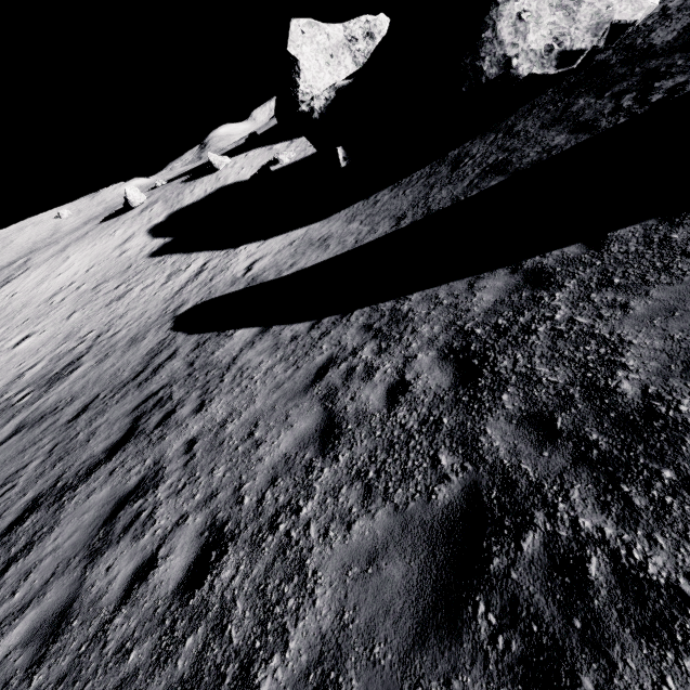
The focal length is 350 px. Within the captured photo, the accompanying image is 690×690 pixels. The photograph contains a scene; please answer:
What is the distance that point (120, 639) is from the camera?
12.4ft

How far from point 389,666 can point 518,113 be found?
1792 cm

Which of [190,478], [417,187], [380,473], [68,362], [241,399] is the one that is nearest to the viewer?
[380,473]

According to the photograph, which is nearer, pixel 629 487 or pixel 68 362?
pixel 629 487

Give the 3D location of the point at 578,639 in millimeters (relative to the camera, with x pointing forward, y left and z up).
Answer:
(2134, -1437, -1810)

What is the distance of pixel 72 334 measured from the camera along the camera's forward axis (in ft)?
60.5

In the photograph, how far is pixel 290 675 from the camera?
2733mm

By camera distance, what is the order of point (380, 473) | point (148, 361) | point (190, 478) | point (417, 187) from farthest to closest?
point (417, 187), point (148, 361), point (190, 478), point (380, 473)

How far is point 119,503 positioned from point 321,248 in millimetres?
11059

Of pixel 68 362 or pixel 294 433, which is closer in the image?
pixel 294 433

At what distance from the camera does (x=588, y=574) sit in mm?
2364

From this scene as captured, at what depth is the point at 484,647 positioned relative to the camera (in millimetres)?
2319

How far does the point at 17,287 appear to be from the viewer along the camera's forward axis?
28687 mm

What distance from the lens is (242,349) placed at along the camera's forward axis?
31.2 feet

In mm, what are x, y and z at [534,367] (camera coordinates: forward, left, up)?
(4144, -2265, -272)

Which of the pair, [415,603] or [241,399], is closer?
[415,603]

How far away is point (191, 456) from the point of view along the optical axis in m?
6.21

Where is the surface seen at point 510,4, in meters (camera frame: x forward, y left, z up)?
(12.17, -5.82, 11.95)

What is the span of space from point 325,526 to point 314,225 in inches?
645

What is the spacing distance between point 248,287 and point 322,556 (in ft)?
40.2

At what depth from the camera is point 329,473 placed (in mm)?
4365

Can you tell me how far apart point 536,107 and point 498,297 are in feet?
40.4

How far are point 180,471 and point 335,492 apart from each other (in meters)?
3.34
